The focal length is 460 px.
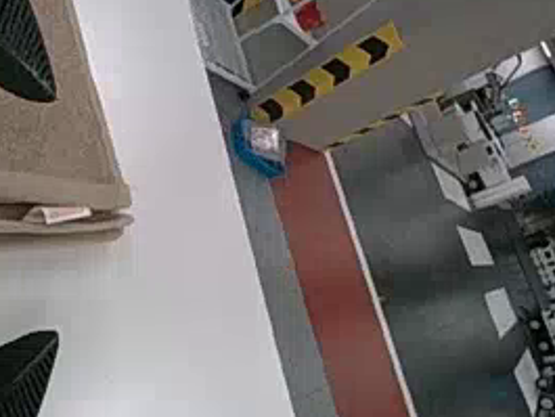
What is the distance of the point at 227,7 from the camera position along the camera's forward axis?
243.1cm

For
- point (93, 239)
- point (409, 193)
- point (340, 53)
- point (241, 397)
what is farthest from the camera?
point (409, 193)

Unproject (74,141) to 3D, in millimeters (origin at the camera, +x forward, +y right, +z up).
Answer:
(282, -131, 43)

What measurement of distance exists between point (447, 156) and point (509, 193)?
5.691ft

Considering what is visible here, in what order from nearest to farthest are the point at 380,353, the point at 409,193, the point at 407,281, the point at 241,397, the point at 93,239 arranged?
the point at 93,239, the point at 241,397, the point at 380,353, the point at 407,281, the point at 409,193

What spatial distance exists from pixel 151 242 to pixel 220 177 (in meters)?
0.120

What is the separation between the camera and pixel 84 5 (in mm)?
360

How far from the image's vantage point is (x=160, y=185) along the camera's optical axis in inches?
13.99

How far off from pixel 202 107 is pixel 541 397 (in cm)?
743.3

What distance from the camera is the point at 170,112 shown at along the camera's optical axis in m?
0.400

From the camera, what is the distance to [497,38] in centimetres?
225.4

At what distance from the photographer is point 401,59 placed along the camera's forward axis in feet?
7.169

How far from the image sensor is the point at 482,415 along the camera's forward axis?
4001 millimetres

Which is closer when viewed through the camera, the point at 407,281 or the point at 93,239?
the point at 93,239

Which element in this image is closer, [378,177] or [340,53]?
[340,53]

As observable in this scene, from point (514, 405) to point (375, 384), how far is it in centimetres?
333.6

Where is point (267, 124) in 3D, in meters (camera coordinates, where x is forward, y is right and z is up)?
(2.382, -0.061, 0.436)

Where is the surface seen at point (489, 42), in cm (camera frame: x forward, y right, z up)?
(227.4, 100.6, 79.4)

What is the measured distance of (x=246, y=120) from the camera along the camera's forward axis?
7.035 feet

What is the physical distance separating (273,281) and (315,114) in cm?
95.3

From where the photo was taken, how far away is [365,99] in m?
2.473

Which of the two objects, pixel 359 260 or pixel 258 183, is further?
pixel 359 260

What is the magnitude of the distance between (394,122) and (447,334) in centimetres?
267.9
